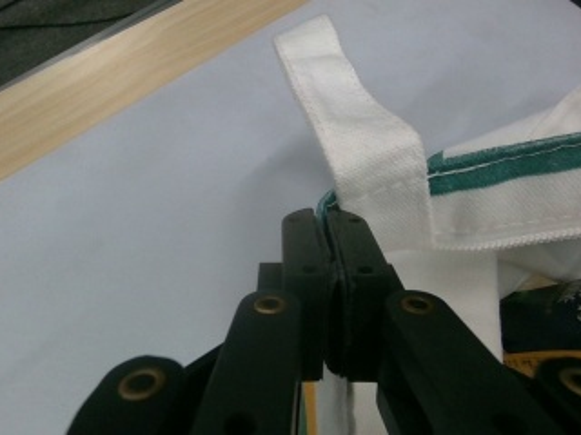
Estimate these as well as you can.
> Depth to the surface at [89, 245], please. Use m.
approx. 0.204 meters
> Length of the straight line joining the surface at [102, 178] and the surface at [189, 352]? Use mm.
approx. 108 millimeters
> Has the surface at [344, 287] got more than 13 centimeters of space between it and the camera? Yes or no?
no
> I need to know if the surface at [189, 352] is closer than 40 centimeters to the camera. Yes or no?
yes
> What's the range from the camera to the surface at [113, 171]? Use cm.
approx. 22.2 centimeters
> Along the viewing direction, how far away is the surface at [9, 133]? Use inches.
approx. 9.5 inches
